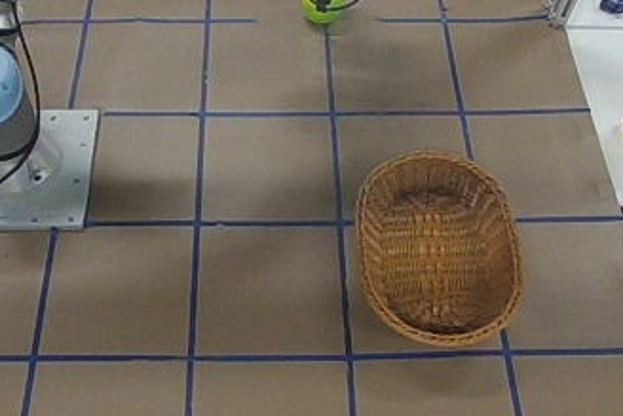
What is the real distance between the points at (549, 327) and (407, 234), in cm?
26.1
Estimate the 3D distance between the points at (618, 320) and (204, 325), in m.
0.641
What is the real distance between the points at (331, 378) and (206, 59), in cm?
68.2
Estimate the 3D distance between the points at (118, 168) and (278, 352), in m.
0.446
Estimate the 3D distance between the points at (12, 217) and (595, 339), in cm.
95.3
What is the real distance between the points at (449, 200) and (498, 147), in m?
0.167
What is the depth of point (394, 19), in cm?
141.5
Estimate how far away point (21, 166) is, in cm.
114.1
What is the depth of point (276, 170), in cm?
123.1
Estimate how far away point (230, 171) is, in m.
1.230
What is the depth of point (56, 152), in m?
1.199
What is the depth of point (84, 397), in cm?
103.3
